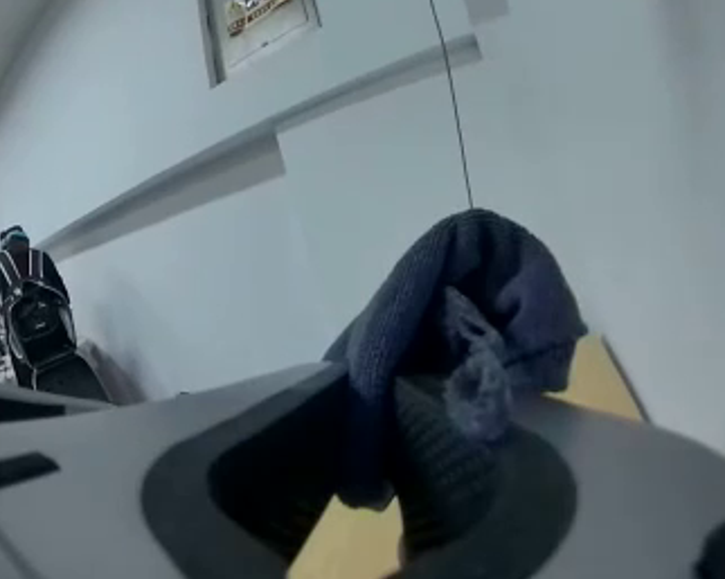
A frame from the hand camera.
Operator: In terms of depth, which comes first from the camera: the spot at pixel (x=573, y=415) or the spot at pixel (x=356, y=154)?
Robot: the spot at pixel (x=573, y=415)
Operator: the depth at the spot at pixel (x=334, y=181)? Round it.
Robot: ~0.96 metres
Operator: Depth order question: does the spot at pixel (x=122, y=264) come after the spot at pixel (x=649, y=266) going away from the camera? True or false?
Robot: true
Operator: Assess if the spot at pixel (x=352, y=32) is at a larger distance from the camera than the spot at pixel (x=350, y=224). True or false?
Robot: false
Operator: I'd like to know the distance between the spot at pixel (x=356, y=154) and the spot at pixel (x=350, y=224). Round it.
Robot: ~0.21 metres
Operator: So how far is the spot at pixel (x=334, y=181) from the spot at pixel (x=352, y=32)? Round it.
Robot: ~0.43 metres
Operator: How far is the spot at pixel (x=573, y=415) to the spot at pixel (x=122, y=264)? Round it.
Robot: ~2.19 metres
